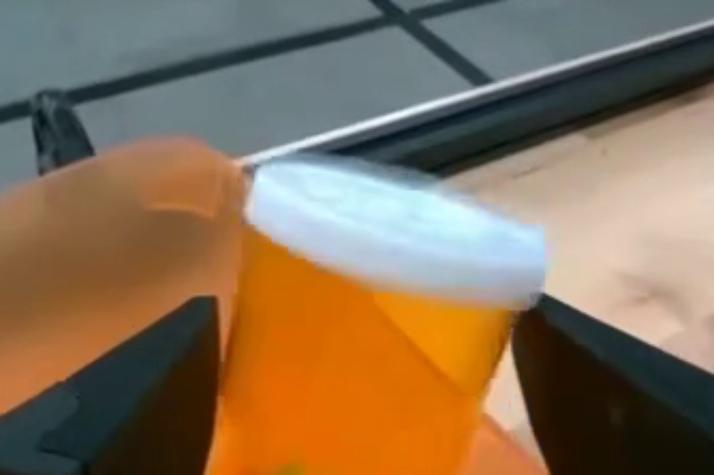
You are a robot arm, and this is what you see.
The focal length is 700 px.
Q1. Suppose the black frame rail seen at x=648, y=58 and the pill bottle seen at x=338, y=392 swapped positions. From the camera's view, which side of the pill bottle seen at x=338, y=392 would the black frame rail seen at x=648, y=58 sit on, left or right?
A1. left

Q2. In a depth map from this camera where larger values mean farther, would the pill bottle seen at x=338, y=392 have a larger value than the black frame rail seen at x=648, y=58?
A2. no

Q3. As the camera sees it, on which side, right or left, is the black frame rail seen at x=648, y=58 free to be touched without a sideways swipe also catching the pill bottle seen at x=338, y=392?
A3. right

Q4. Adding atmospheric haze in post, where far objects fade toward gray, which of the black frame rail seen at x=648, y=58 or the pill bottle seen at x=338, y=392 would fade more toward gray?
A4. the black frame rail

